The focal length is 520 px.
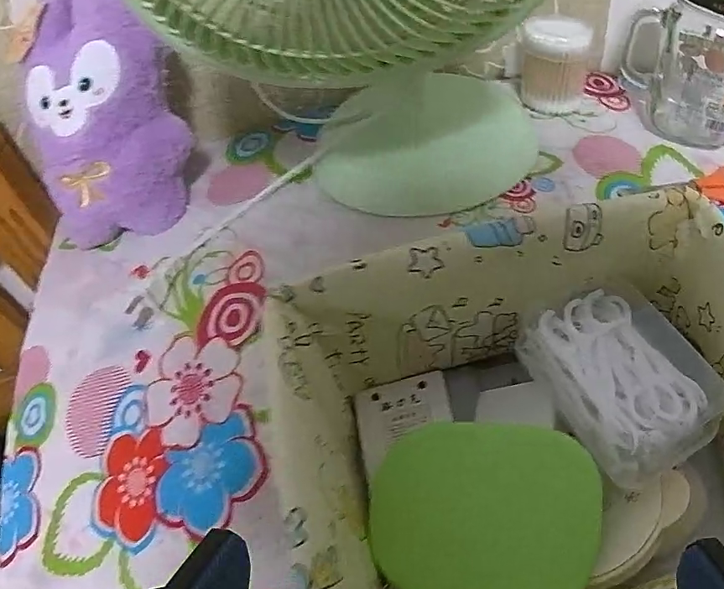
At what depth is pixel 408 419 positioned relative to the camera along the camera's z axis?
22.7cm

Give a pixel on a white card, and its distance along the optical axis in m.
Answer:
(405, 406), 0.232 m

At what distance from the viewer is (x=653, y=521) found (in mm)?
156

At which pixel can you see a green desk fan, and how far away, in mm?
(422, 154), 355 mm

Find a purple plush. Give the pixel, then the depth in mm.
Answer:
(103, 112), 325 mm

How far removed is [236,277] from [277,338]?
0.173m

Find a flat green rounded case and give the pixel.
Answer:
[485, 519]

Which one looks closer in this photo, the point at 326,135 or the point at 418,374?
the point at 418,374

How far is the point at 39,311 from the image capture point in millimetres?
383

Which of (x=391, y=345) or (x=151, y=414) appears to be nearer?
(x=391, y=345)

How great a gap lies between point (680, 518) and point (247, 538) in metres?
0.203

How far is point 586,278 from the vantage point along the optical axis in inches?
8.42

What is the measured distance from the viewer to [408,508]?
0.612 ft

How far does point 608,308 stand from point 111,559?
0.968ft

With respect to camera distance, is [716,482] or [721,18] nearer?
[716,482]

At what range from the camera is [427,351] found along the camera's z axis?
22.9 centimetres

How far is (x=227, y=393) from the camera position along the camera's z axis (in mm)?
291

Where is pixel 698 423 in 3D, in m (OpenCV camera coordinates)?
(0.133, 0.048, 0.169)

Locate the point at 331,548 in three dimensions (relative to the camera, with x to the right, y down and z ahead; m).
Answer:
(-0.012, 0.078, 0.147)

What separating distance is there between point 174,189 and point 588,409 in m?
0.344

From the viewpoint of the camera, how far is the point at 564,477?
0.168 m

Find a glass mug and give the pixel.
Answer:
(703, 70)

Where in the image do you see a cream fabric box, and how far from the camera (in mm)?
(338, 339), 220 mm
